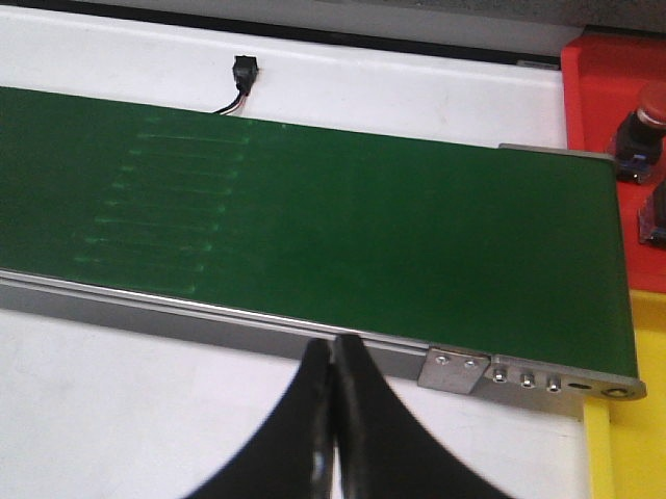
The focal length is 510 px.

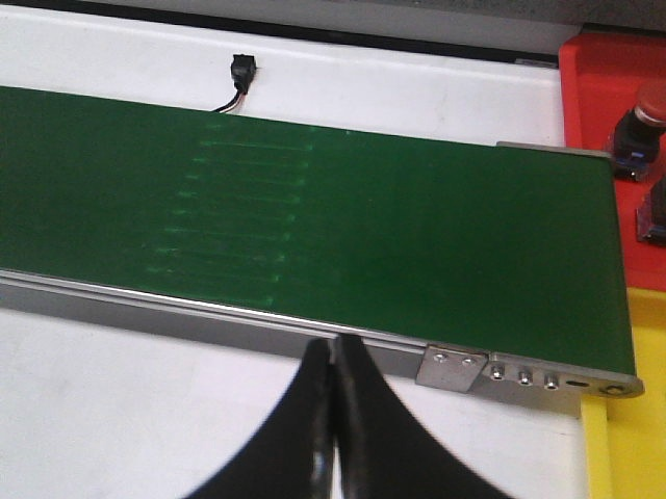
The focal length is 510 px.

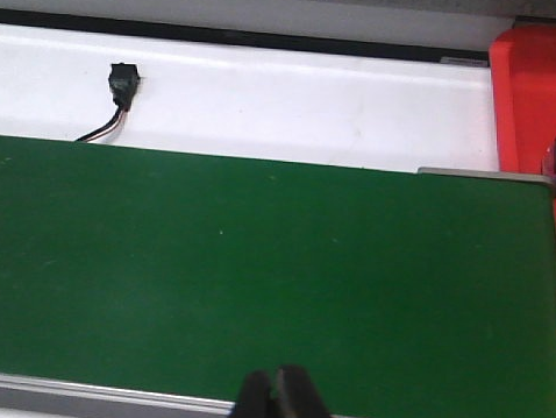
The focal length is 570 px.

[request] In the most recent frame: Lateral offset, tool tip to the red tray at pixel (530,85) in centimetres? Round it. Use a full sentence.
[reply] The arm's lateral step to align the jaws with the red tray at pixel (530,85) is 21 centimetres right.
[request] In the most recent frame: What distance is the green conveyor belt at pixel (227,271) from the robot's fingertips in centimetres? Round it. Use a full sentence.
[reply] The distance from the fingertips to the green conveyor belt at pixel (227,271) is 19 centimetres.
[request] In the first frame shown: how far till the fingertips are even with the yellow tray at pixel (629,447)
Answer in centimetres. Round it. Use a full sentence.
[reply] For the fingertips to be even with the yellow tray at pixel (629,447), the arm must advance 15 centimetres.
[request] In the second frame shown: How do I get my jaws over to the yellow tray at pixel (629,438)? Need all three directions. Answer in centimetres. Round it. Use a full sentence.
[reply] The three-part move needed to put the fingertips on the yellow tray at pixel (629,438) is 18 centimetres right, 16 centimetres down and 15 centimetres forward.
